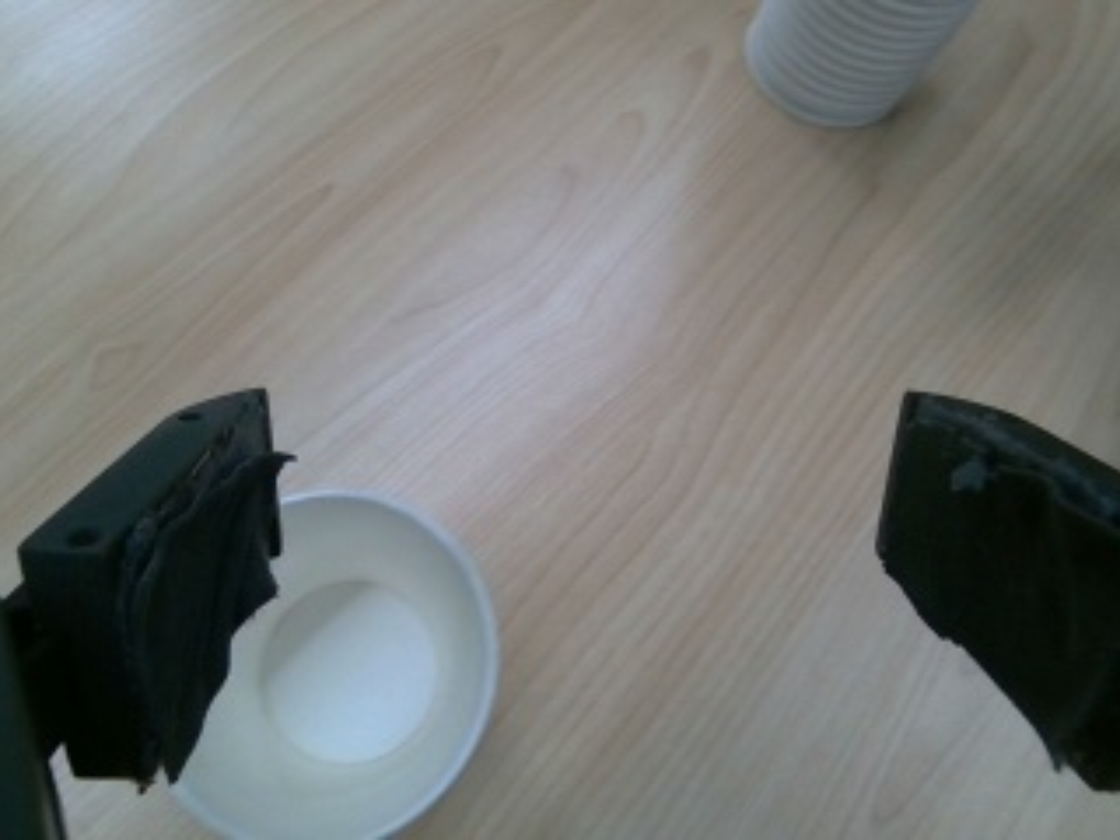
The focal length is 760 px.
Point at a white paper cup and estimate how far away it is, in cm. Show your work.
Location: (841, 54)
Endpoints: (747, 63), (929, 63)
Size in the image = 929 − 747 = 182 px
Actual size ≈ 7.0 cm
Distance = focal length × actual size / size in the image = 760 × 7.0 / 182 = 29.2 cm
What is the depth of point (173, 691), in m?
0.071
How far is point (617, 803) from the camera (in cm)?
22.6
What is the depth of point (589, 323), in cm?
28.1
